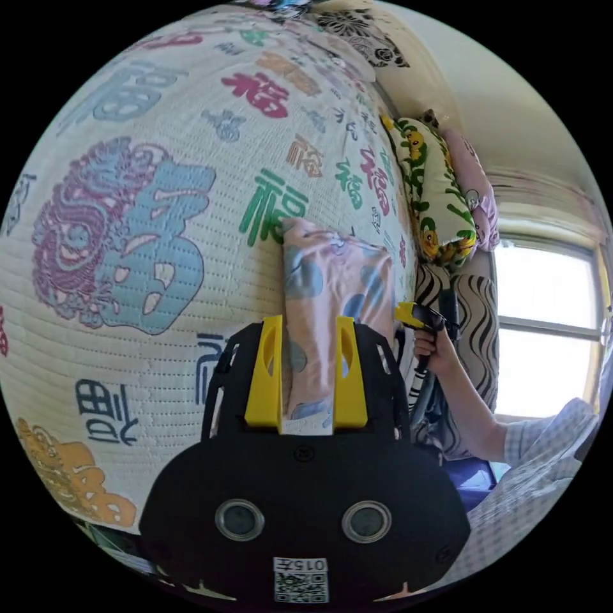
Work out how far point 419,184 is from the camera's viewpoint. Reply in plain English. Its depth is about 761 millimetres.
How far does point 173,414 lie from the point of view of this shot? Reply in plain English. Roughly 139 millimetres from the viewpoint.
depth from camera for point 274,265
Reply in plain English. I'd estimate 227 millimetres.
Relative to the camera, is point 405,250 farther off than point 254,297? Yes
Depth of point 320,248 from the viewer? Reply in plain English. Close to 232 millimetres.
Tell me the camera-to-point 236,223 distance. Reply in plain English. The depth is 182 millimetres.
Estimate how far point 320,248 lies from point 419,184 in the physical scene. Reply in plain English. Roughly 1058 millimetres.
